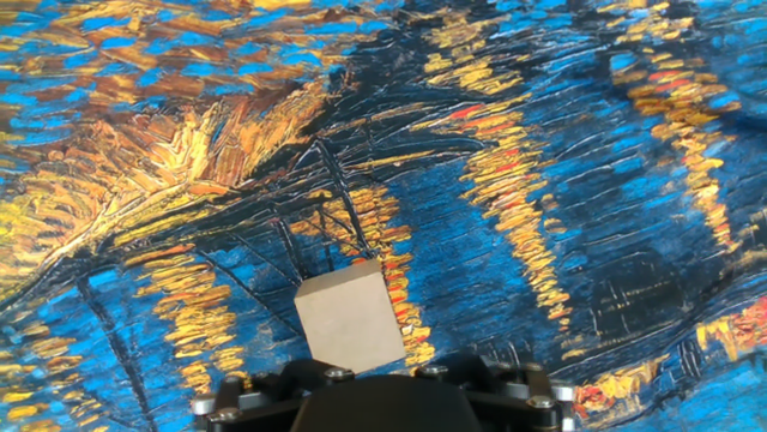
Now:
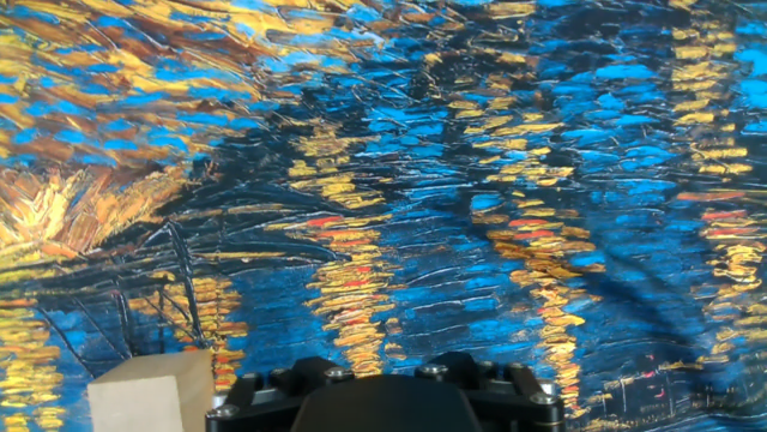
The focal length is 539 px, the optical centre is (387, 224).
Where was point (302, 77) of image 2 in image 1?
out of view
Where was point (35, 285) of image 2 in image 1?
[189, 228]
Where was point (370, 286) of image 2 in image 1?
[521, 167]
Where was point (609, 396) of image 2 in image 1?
[756, 227]
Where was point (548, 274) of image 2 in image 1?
[686, 123]
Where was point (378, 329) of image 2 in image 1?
[534, 208]
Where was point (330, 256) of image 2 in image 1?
[477, 145]
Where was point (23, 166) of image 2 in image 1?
[153, 108]
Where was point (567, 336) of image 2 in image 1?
[710, 179]
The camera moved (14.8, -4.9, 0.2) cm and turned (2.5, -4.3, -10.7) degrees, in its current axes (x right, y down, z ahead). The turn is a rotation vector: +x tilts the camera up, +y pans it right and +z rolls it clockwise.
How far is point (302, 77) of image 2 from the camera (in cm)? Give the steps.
Same point in image 1: out of view, so can't triangulate
Estimated depth ≈ 39.0 cm
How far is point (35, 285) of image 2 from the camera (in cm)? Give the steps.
Same point in image 1: (189, 228)
Lens distortion: small
Without the rotation = (189, 228) rotated by (-2.5, 4.3, 10.7) degrees = (234, 219)
Disparity in x = 234 − 35 = 199 px
Pixels from centre = 234 − 387 = -153 px
Depth = (focal length × move right − pixels from centre × move ahead) / disparity = (539 × 14.8 − (-153) × 0.2) / 199 = (7977.2 − (-30.6)) / 199 = 8007.8 / 199 = 40.2 cm
